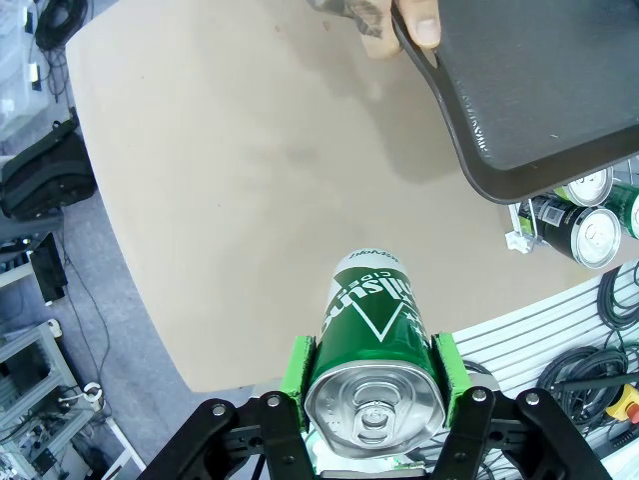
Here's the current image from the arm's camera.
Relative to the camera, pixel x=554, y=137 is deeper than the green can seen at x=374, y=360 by twelve centimetres.
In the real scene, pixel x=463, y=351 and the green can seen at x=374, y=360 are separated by fifty-seven centimetres, point to point.
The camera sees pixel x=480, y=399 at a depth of nine centimetres.
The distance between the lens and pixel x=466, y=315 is forty-three centimetres.
